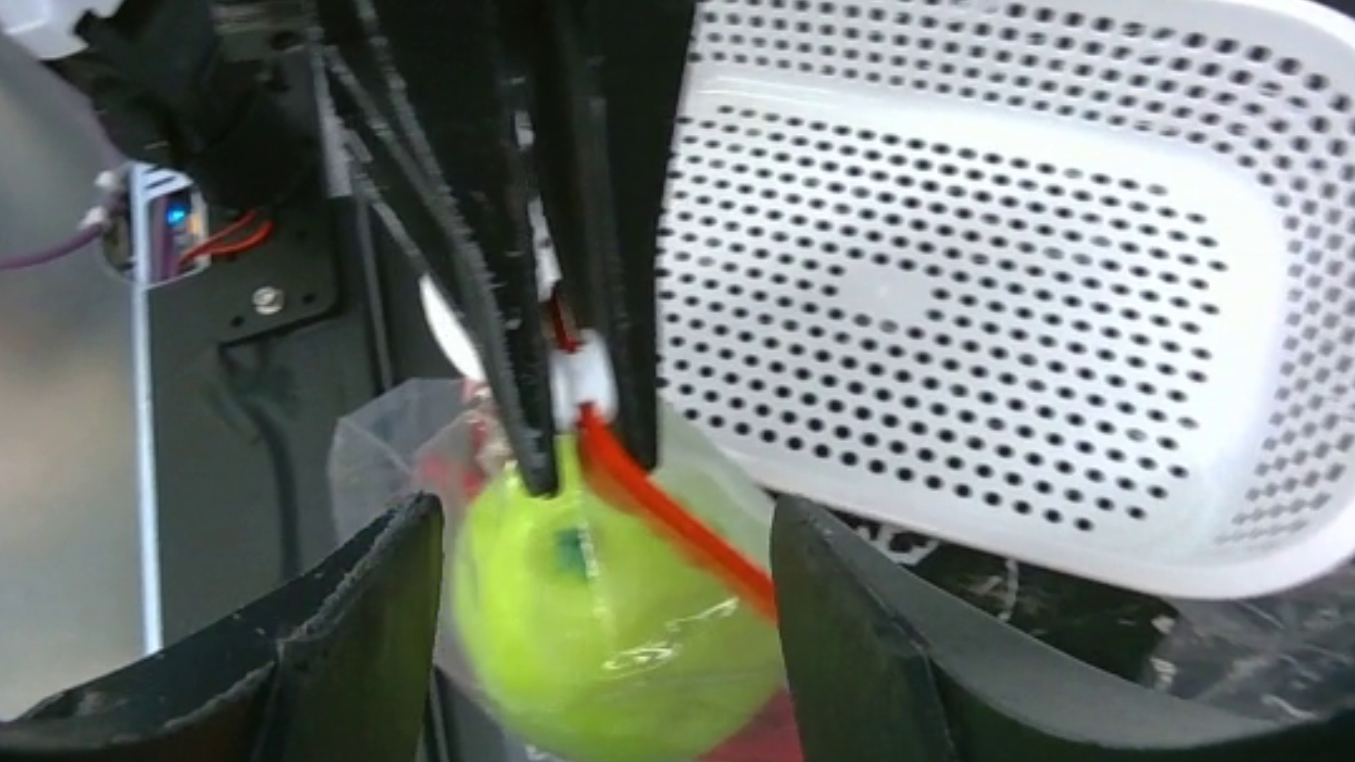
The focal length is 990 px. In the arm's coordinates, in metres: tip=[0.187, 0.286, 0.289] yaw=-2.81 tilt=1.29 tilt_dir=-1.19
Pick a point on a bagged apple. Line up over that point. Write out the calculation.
Bagged apple: pixel (581, 617)
Going straight down, the gripper lands at: (630, 554)
Gap right in the picture ≈ -0.011 m
Gap up in the picture ≈ -0.009 m
Picture right, in the arm's axes = (cos(yaw), sin(yaw)) = (cos(-2.81), sin(-2.81)) = (-0.946, -0.326)
Picture up, in the arm's axes = (-sin(yaw), cos(yaw)) = (0.326, -0.946)
Move = gap right * picture right + gap up * picture up = -0.011 * (-0.946, -0.326) + (-0.009) * (0.326, -0.946) = (0.007, 0.012) m
Target = tip + move = (0.187, 0.286) + (0.007, 0.012) = (0.194, 0.298) m
Distance to move = sqrt(0.007^2 + 0.012^2) = 0.014 m
Lined up already (within 0.02 m)? 0.014 < 0.02, so yes
